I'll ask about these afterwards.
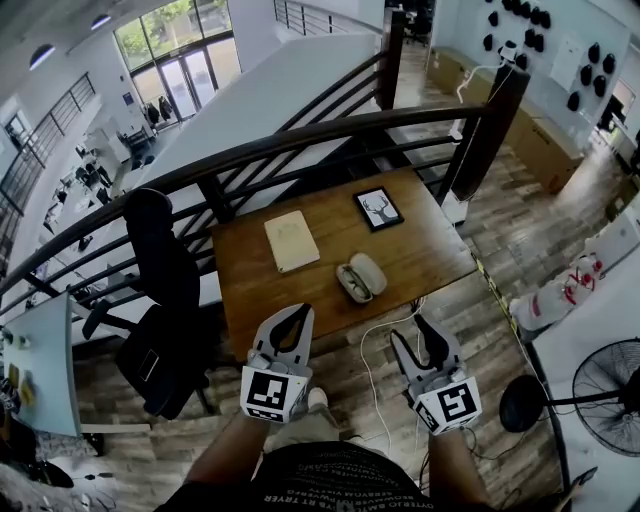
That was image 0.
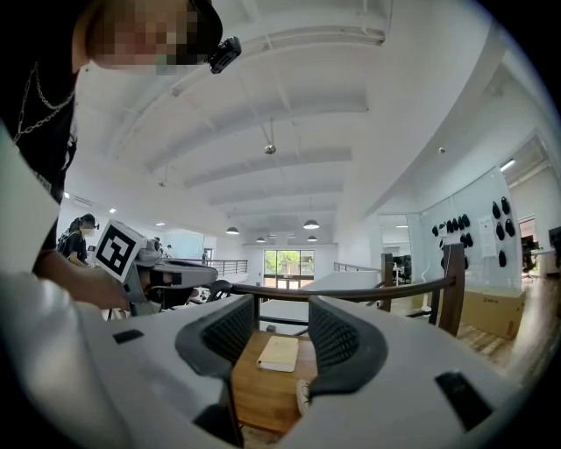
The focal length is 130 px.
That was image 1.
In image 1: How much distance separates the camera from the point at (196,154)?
2.79 m.
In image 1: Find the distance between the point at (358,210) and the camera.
2.86 m.
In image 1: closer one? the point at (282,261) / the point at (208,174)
The point at (208,174).
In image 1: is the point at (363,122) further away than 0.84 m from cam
Yes.
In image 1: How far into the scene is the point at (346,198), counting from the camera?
3.78 m.
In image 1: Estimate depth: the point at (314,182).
4.07 m.
